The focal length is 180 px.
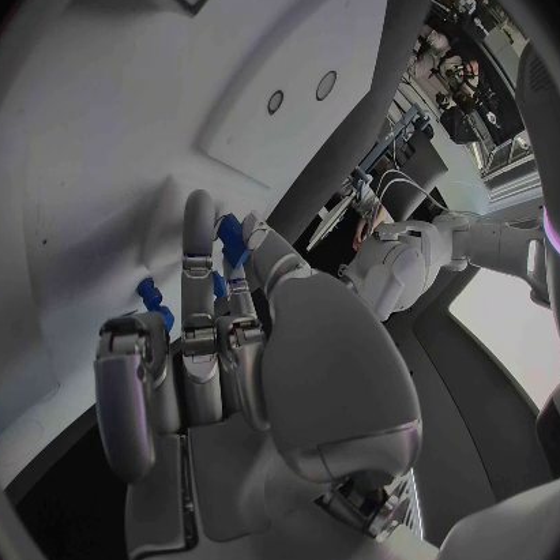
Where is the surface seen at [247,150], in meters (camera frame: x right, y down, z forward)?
(-0.020, -0.063, 0.101)

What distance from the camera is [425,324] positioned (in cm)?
202.7

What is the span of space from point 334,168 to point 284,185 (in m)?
0.201

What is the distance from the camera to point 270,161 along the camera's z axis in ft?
0.433

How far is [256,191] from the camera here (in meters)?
0.158

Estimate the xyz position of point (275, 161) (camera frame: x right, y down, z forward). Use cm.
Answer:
(-0.3, -7.7, 13.9)

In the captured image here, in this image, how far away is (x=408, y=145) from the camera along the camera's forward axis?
3.264ft

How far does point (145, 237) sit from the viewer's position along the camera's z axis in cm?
8.8

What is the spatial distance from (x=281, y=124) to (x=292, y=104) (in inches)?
0.52

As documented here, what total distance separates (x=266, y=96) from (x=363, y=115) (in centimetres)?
24.9

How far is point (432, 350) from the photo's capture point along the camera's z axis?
1.648 meters

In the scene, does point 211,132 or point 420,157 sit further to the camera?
point 420,157

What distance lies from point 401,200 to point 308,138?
144.9 centimetres

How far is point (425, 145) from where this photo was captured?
0.903m

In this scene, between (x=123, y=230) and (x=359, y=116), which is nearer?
(x=123, y=230)

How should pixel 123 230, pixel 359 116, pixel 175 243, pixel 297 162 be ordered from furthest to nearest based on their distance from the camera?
pixel 359 116
pixel 297 162
pixel 175 243
pixel 123 230

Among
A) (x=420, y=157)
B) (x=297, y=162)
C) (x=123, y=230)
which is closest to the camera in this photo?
(x=123, y=230)

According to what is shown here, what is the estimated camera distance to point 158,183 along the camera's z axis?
7.3 centimetres

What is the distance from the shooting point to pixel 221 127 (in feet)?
0.245

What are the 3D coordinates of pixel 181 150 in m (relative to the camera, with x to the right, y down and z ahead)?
(-0.046, -0.050, 0.072)

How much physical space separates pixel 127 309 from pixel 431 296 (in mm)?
3291

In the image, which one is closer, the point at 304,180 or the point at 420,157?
the point at 304,180
